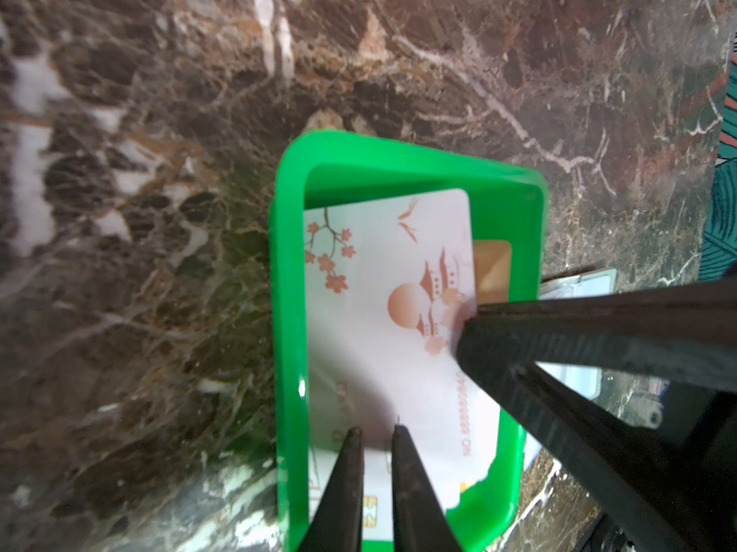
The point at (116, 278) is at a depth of 7.9 cm.
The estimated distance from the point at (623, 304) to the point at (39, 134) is 13.9 cm.
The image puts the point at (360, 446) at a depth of 8.5 cm.
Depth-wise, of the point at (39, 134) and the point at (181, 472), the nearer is the point at (39, 134).
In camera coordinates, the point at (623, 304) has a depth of 7.5 cm.
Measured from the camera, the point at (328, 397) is 9.4 cm away.
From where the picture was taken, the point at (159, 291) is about 8.4 cm away.
